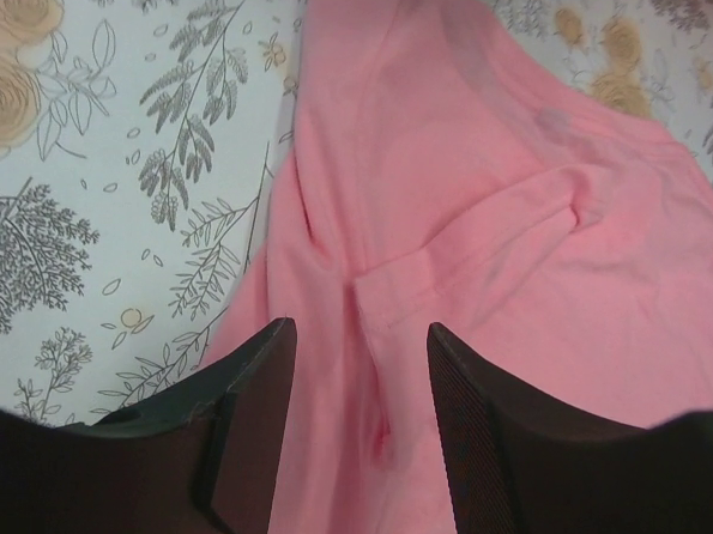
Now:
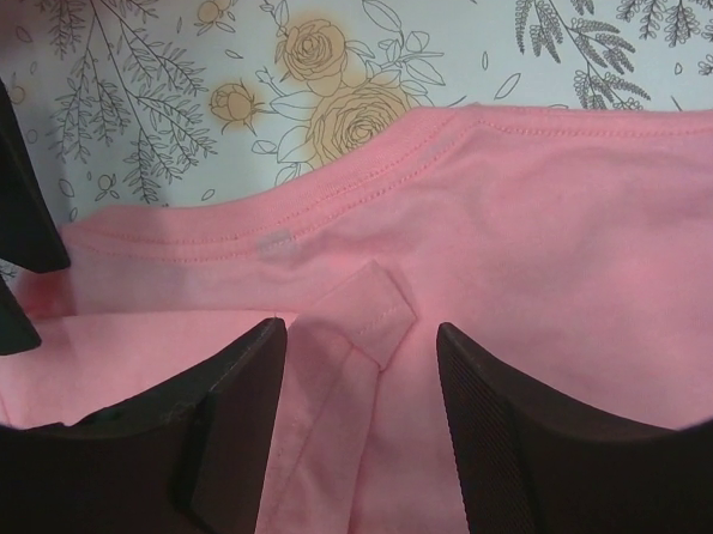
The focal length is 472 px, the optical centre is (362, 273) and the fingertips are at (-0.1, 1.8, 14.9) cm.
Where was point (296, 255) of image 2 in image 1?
[558, 135]
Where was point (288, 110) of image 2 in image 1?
[592, 60]
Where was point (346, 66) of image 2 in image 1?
[632, 70]
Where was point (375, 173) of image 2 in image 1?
[626, 132]
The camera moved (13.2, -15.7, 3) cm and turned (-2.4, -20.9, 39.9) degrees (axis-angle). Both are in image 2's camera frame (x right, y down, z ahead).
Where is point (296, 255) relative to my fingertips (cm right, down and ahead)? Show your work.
Same point in image 1: (558, 135)
Lens distortion: small
Corrected for the turn = (558, 135) rotated by (2.4, 20.9, -39.9) degrees = (606, -96)
Parallax in y = -96 - 255 = -351 px
Pixels from centre = -96 - 273 = -369 px
Depth = (focal length × move down - pixels from centre × move ahead) / parallax = (472 × (-15.7) - (-369) × 3) / (-351) = (-7410.4 - (-1107)) / (-351) = -6303.4 / (-351) = 18.0 cm
Right of the camera = (x - centre x) × depth / focal length = (296 - 362) × 18.0 / 472 = -2.5 cm
Down from the camera = (y - centre y) × depth / focal length = (255 - 273) × 18.0 / 472 = -0.7 cm
Offset = (right, down, depth) - fingertips = (-2.5, -0.7, 18.0) - (-0.1, 1.8, 14.9) = (-2.4, -2.5, 3.1) cm
Would the fingertips close on that exact spot? no
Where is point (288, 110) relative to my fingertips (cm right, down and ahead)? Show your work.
Same point in image 1: (592, 60)
Lens distortion: small
Corrected for the turn = (592, 60) rotated by (2.4, 20.9, -39.9) degrees = (580, -199)
Parallax in y = -199 - 110 = -309 px
Pixels from centre = -199 - 273 = -472 px
Depth = (focal length × move down - pixels from centre × move ahead) / parallax = (472 × (-15.7) - (-472) × 3) / (-309) = (-7410.4 - (-1416)) / (-309) = -5994.4 / (-309) = 19.4 cm
Right of the camera = (x - centre x) × depth / focal length = (288 - 362) × 19.4 / 472 = -3.0 cm
Down from the camera = (y - centre y) × depth / focal length = (110 - 273) × 19.4 / 472 = -6.7 cm
Offset = (right, down, depth) - fingertips = (-3.0, -6.7, 19.4) - (-0.1, 1.8, 14.9) = (-2.9, -8.5, 4.5) cm
Would the fingertips close on that exact spot? no
